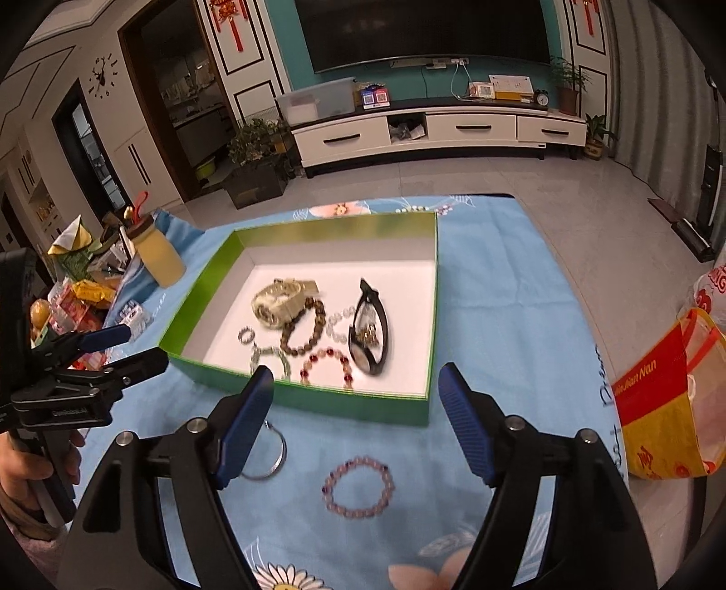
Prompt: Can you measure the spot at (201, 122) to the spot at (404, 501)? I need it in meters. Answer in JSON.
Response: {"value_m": 3.74}

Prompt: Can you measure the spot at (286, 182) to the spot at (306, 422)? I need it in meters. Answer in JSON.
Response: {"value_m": 1.86}

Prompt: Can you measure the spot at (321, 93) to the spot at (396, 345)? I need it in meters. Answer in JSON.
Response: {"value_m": 1.69}

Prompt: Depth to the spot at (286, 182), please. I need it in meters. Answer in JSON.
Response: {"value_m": 1.79}

